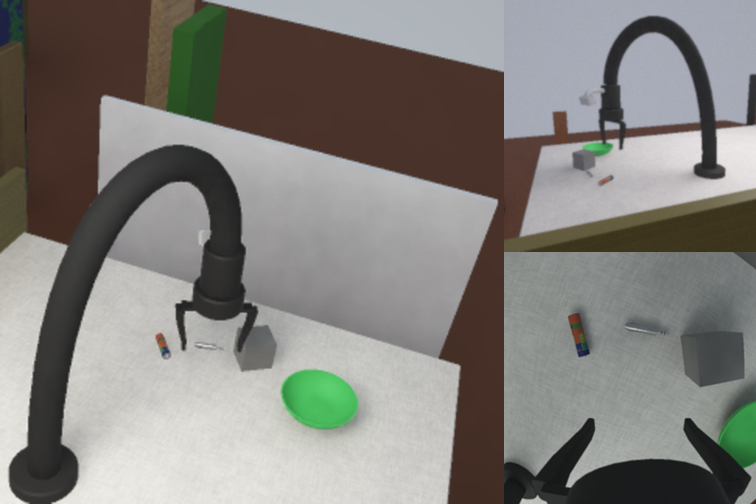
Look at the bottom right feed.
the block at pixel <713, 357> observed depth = 16.1 cm
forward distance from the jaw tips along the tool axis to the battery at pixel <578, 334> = 5.9 cm
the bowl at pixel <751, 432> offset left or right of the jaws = 18.8 cm right
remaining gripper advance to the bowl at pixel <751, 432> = 7.2 cm
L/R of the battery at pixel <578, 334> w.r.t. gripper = Left
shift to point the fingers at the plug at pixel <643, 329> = 0.6 cm right, 8.1 cm up
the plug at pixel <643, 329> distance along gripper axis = 6.4 cm
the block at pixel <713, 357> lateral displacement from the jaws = 7.2 cm right
